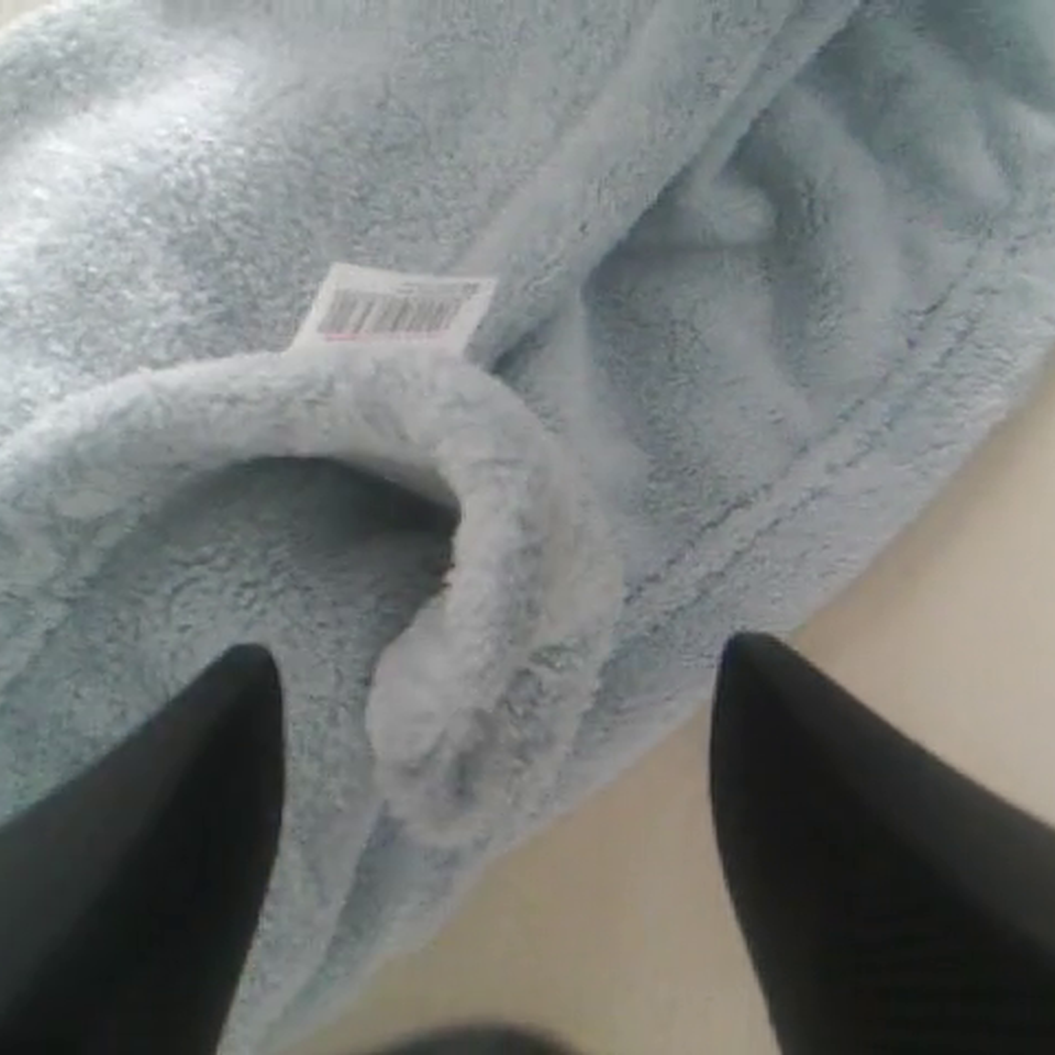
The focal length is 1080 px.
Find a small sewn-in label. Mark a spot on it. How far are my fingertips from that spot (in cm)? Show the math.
Where the fingertips would meet: at (513, 766), depth ≈ 12.0 cm
Small sewn-in label: at (363, 306), depth ≈ 19.3 cm
Forward = object depth - fingertip depth = 19.3 - 12.0 = 7.3 cm
Right of the fingertips ≈ -2.6 cm
Down from the fingertips ≈ -6.3 cm
Distance = sqrt(forward^2 + right^2 + down^2) = sqrt(7.3^2 + (-2.6)^2 + (-6.3)^2) = 10.0 cm
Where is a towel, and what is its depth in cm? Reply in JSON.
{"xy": [790, 240], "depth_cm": 21.8}
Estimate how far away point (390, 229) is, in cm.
19.9
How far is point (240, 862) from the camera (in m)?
0.102
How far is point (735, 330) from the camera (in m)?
0.212
